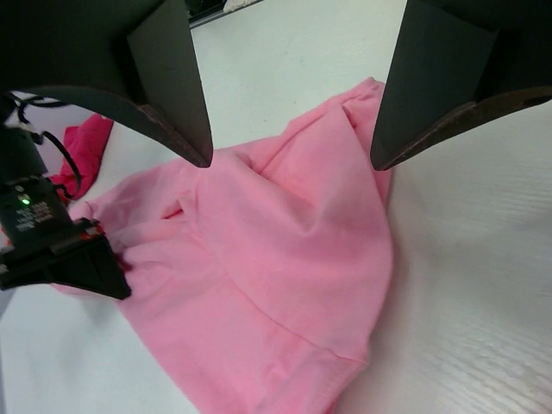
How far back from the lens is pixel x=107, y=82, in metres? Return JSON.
{"answer_m": 0.061}

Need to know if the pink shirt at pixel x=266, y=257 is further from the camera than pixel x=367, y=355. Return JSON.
{"answer": true}

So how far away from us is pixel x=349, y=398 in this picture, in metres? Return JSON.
{"answer_m": 0.189}

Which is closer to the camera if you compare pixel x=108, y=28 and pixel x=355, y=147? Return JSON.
{"answer": "pixel x=108, y=28"}

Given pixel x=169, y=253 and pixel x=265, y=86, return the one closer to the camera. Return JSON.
{"answer": "pixel x=169, y=253"}

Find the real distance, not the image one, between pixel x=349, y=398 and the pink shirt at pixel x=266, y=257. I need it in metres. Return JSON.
{"answer_m": 0.102}

